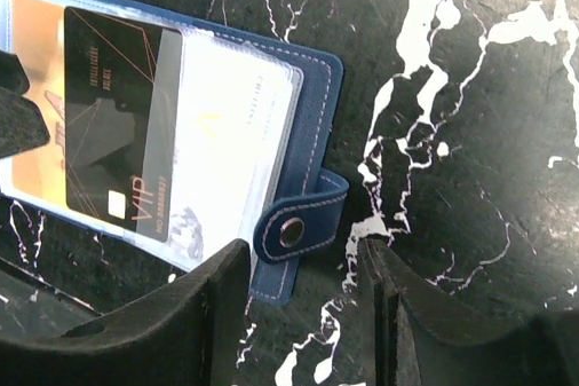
1. Where, right or left, would the black VIP card at (121, 61) be in a top-bottom flipped copy of the picture?
left
2. If someone accidentally deleted half the image and the black VIP card at (121, 61) survived, which half went, left or right?
right
